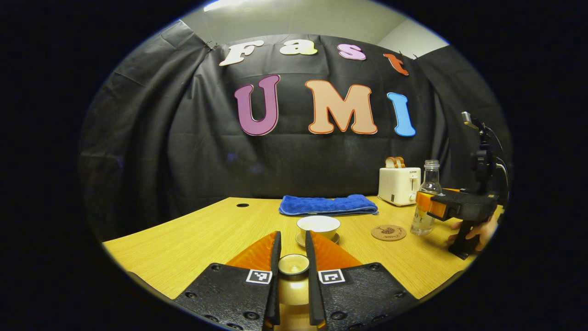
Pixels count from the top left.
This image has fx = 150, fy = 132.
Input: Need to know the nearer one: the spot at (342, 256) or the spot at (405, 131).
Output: spot at (342, 256)
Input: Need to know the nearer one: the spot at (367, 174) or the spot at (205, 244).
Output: spot at (205, 244)
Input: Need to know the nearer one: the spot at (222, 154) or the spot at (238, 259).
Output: spot at (238, 259)
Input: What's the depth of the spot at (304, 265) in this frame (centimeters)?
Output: 7.9
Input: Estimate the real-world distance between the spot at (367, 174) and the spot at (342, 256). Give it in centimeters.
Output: 63.2
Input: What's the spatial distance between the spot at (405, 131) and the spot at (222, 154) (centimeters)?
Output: 97.4
